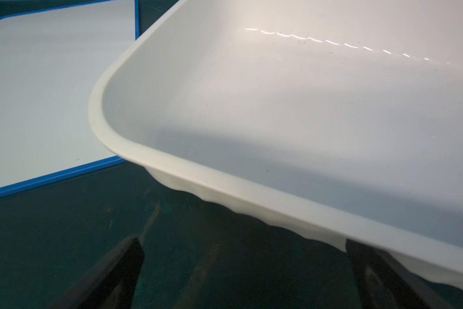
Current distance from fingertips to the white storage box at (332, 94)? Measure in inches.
6.9 inches
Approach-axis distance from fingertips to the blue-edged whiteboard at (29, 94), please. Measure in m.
0.161 metres
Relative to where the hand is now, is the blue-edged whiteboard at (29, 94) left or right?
Left
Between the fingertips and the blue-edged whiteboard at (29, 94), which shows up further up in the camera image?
The blue-edged whiteboard at (29, 94)
